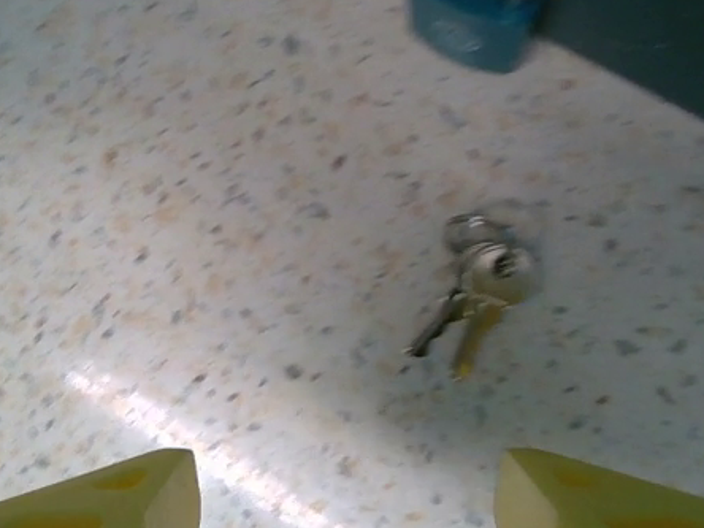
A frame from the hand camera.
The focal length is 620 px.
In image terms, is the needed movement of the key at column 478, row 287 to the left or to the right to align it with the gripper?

left

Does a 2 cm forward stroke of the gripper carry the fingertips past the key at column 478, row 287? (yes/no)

no

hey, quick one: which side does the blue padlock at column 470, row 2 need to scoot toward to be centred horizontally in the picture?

left

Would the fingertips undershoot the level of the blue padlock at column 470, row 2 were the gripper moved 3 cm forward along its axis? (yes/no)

yes

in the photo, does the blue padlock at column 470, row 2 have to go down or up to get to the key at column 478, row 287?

down

